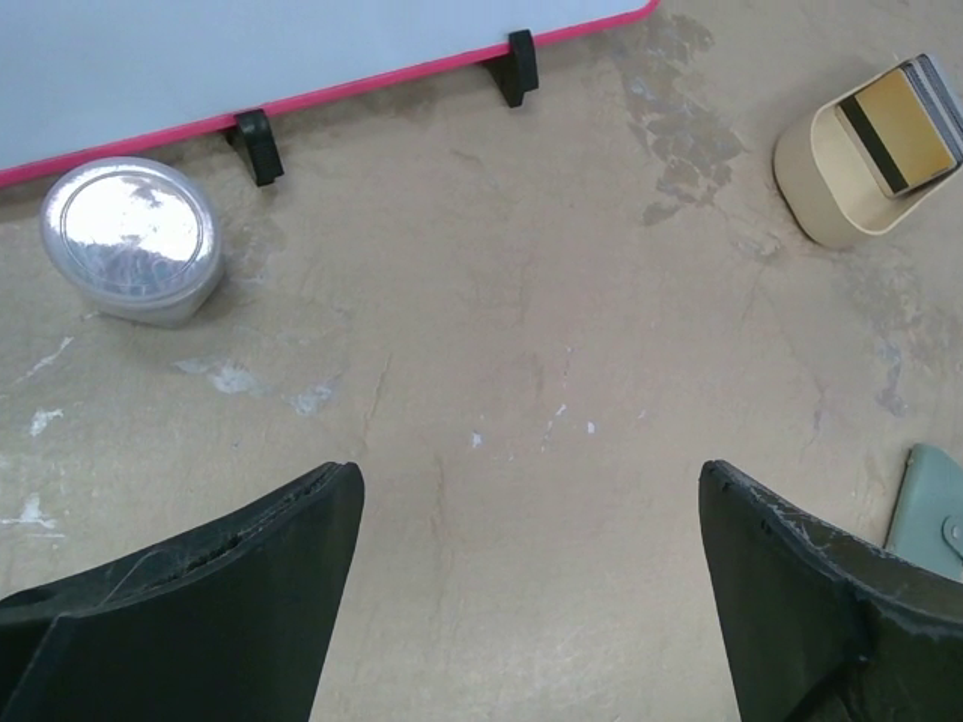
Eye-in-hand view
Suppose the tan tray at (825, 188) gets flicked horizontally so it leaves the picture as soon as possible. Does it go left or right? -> right
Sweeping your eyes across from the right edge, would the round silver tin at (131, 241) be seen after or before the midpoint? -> after
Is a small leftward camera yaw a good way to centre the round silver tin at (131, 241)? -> yes
